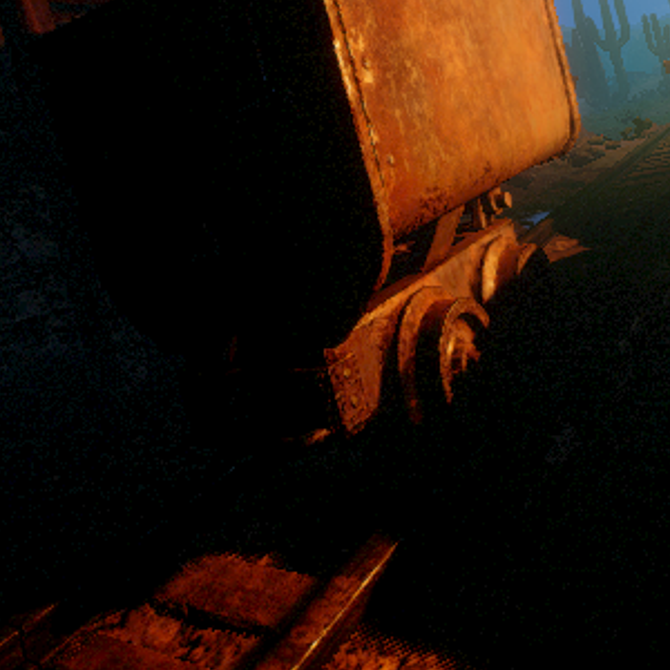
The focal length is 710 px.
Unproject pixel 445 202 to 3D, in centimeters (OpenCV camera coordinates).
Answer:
(28, -35, 178)

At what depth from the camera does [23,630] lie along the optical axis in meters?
1.75

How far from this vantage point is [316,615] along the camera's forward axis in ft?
4.92

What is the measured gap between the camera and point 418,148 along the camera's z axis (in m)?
1.63

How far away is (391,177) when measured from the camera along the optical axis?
1527mm

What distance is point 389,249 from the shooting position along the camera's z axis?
5.03 feet

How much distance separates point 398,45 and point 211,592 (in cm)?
137

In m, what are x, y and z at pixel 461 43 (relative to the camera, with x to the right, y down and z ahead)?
(0.35, -0.81, 1.85)

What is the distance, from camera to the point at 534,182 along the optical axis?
23.3ft

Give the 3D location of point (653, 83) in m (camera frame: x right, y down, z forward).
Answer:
(16.25, -12.89, 34.36)

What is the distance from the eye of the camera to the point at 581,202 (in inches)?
199

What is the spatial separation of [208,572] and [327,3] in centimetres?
140

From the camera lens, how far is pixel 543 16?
7.85 ft

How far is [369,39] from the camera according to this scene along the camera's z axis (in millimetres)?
1484
